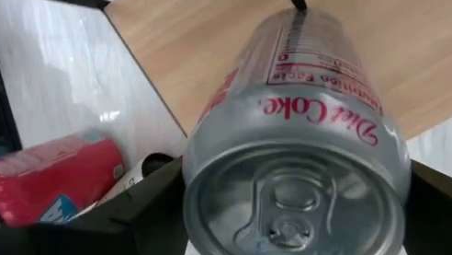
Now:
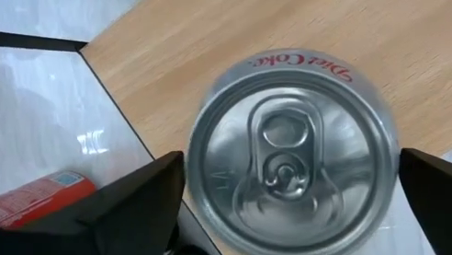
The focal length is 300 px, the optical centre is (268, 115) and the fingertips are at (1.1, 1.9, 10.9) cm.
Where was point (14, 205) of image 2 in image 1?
[44, 155]
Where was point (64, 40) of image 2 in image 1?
out of view
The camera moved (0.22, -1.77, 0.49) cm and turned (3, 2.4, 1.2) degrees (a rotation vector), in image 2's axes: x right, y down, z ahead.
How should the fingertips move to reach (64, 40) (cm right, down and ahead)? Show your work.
Same point in image 1: out of view, so can't triangulate
Depth: about 19.2 cm
Right of the camera = (x - centre x) * depth / focal length = (64 - 268) * 19.2 / 300 = -13.1 cm
Down from the camera = (y - centre y) * depth / focal length = (40 - 115) * 19.2 / 300 = -4.8 cm
From the fingertips = (right, down, depth) - fingertips = (-13.1, -4.8, 19.2) - (1.1, 1.9, 10.9) = (-14.2, -6.7, 8.3) cm
Is that point where the fingertips would close? no
